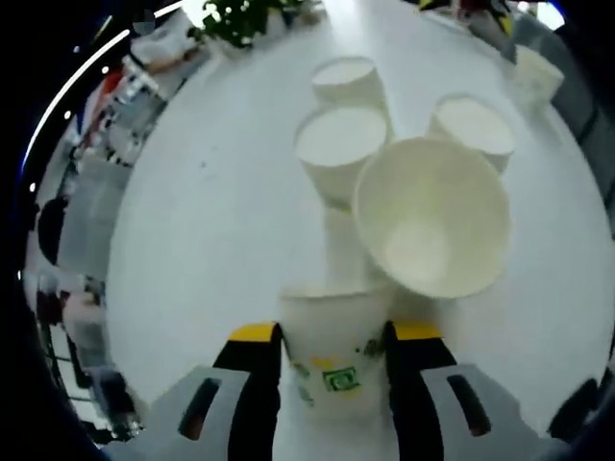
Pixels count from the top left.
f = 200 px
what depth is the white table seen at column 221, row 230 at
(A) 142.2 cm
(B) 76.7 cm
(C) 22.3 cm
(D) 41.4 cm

C

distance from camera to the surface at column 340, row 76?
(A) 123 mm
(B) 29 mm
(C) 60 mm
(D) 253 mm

A

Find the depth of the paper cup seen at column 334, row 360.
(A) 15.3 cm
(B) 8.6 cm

B

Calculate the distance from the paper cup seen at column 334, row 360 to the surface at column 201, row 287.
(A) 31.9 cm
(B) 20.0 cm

B

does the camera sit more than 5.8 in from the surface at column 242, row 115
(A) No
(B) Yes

B

